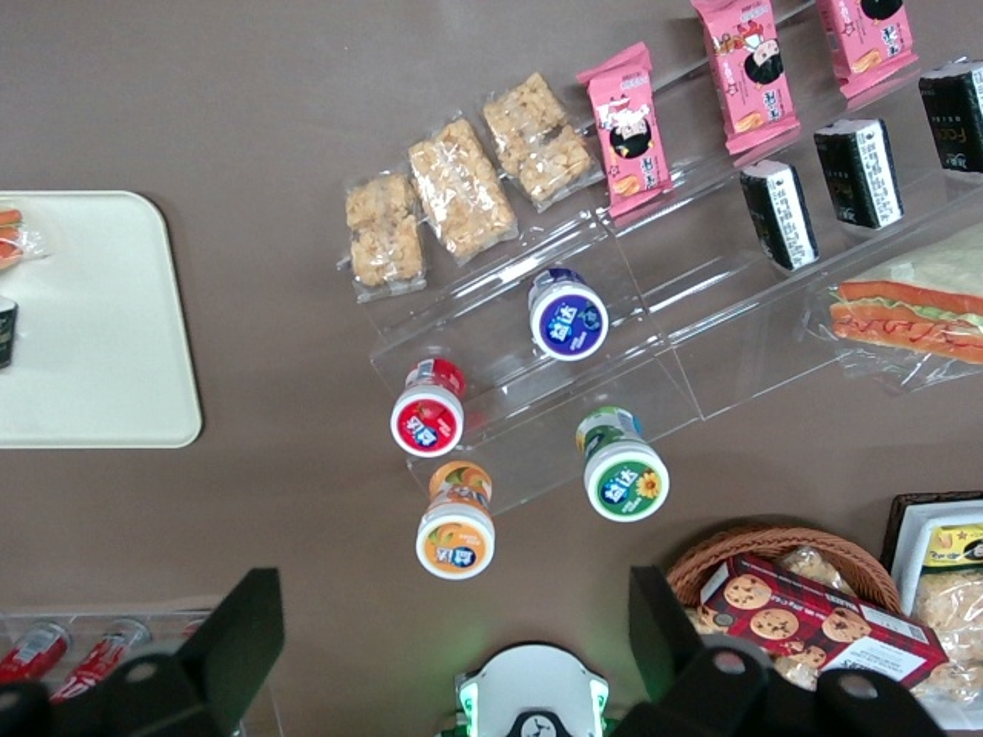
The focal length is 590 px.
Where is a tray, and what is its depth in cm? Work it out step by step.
Pixel: (100, 376)
Endpoints: (19, 320), (182, 320)
Apparent span = 182 - 19 = 163 px
Real span ≈ 16.5 cm
Distance = focal length · real span / apparent span = 590 · 16.5 / 163 = 59.7 cm
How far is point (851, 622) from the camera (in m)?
0.609
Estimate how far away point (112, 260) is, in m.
0.571
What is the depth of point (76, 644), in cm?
70.9
